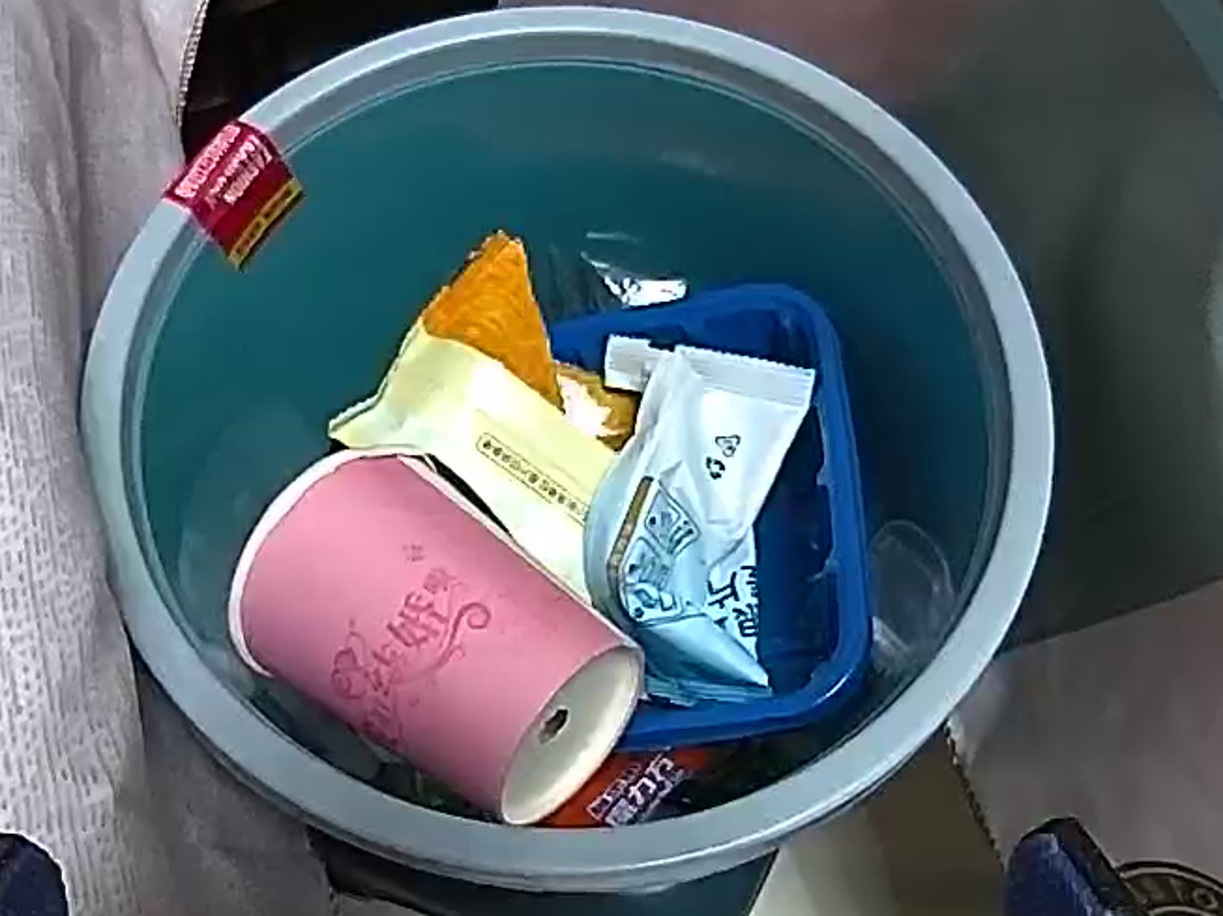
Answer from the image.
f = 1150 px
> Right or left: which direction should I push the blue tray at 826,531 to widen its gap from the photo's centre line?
right
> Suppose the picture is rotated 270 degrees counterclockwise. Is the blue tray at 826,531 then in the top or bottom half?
bottom
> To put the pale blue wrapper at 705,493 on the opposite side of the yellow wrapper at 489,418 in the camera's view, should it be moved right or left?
left
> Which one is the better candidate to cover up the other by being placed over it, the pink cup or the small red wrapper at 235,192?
the pink cup
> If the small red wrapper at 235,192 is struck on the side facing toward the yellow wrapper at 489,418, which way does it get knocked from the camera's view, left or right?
left
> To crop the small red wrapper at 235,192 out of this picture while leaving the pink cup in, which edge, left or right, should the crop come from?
left
